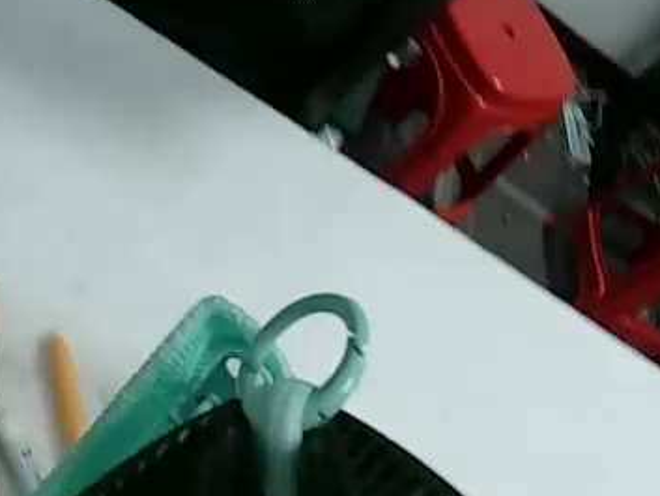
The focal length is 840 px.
Input: I'm trying to tell which is farther from the camera, point column 154, row 341 or point column 391, row 408.
Output: Point column 391, row 408 lies farther out.
Input: Okay, point column 402, row 300 versus point column 43, row 81: which one's closer to the camera?
Output: Point column 43, row 81 is nearer the lens.
Input: Point column 129, row 73 — depth? I need it in inches.
Output: Estimated at 20.7 in.
Input: Can you tell how far point column 57, row 77 is from the camera? I need it in inches.
Output: I'd estimate 19.4 in.
Input: More than 10 in between the camera and point column 186, row 180?
Output: Yes.
Input: What is the Euclidean distance between point column 57, row 77 and point column 391, row 408? I need it in inches.
Output: About 11.0 in.
